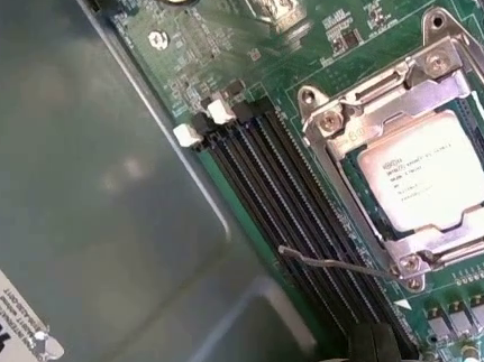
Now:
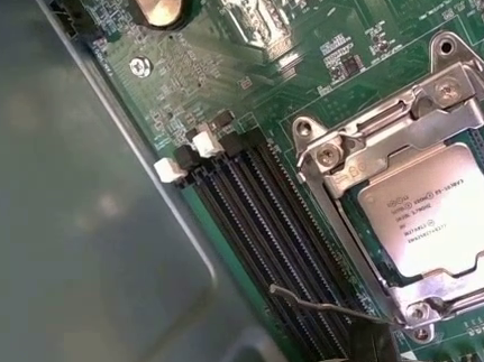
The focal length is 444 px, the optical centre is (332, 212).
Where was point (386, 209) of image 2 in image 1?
[382, 170]
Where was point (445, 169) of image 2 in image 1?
[434, 135]
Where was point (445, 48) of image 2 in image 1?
[436, 23]
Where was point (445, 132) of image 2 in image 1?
[435, 101]
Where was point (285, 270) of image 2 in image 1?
[292, 226]
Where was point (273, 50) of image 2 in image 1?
[279, 25]
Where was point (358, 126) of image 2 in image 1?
[357, 94]
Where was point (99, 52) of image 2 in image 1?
[120, 25]
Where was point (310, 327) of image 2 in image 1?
[314, 278]
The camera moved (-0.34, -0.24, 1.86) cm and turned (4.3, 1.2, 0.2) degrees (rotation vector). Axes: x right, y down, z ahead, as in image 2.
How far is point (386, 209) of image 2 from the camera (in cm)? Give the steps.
In image 1: (382, 170)
Lens distortion: small
With the camera's turn undone = (382, 170) rotated by (-4.3, -1.2, -0.2) degrees = (372, 203)
Disparity in x = 372 − 386 = -14 px
Pixels from centre = 372 − 332 = 40 px
Depth = (focal length × move right − pixels from centre × move ahead) ÷ disparity = (444 × (-0.34) − 40 × 1.86) ÷ (-14) = (-150.96 − 74.4) ÷ (-14) = -225.36 ÷ (-14) = 16.1 cm
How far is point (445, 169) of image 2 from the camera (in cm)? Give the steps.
In image 1: (434, 135)
Lens distortion: small
With the camera's turn undone = (434, 135) rotated by (-4.3, -1.2, -0.2) degrees = (423, 169)
Disparity in x = 423 − 445 = -22 px
Pixels from centre = 423 − 332 = 91 px
Depth = (focal length × move right − pixels from centre × move ahead) ÷ disparity = (444 × (-0.34) − 91 × 1.86) ÷ (-22) = (-150.96 − 169.26) ÷ (-22) = -320.22 ÷ (-22) = 14.6 cm
